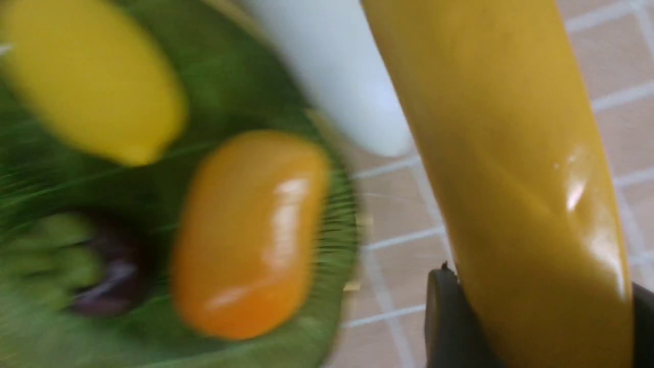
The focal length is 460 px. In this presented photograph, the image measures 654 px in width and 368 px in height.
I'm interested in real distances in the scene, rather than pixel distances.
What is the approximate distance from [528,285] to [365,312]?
0.675 feet

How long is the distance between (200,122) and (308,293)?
10.9 cm

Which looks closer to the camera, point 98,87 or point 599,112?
point 98,87

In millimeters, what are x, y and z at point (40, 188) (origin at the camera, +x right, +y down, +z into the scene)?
(-168, -2, 263)

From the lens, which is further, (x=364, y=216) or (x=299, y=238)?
(x=364, y=216)

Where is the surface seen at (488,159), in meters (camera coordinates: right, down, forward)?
(0.025, -0.005, 0.076)

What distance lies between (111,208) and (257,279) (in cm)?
10.6

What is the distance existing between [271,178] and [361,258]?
0.095 m

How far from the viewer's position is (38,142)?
0.258 m

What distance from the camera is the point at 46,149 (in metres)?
0.259

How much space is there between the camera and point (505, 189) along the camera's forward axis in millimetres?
75

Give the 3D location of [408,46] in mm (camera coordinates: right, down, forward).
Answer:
(12, -24, 78)

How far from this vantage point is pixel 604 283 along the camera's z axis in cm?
7.3

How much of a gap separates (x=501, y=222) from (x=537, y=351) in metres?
0.023

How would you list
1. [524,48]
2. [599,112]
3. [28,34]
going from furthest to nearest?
[599,112] > [28,34] > [524,48]

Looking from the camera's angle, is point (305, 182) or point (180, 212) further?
point (180, 212)

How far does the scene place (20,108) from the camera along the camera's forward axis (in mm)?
256

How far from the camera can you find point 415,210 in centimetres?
26.9

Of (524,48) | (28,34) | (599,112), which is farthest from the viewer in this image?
(599,112)

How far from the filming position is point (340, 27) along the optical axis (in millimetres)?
213

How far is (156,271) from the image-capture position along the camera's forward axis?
25.0 cm

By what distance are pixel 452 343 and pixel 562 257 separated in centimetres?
2.4

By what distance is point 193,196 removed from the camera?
22.4cm
